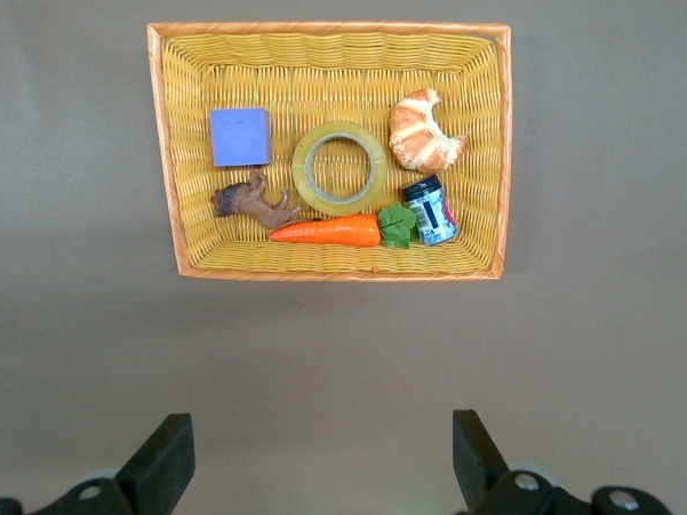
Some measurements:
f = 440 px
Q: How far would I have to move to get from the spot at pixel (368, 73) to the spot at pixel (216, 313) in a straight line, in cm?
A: 37.3
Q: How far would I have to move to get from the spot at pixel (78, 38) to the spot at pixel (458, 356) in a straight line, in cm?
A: 63.9
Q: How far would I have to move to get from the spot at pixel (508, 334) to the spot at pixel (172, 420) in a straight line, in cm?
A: 54.8
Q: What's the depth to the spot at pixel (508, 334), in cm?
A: 60.8
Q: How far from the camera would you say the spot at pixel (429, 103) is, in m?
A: 0.517
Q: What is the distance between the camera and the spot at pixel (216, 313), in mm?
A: 613
